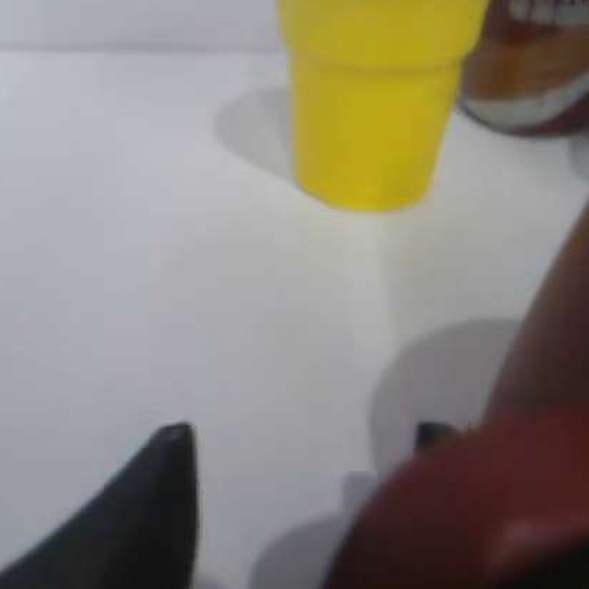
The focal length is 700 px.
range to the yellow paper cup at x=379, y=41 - 19 cm
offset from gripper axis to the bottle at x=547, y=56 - Right by 9 cm / up by 6 cm
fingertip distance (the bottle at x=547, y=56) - 19 cm
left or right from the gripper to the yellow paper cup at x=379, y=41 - Right
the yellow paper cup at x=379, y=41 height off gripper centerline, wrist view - Up by 7 cm
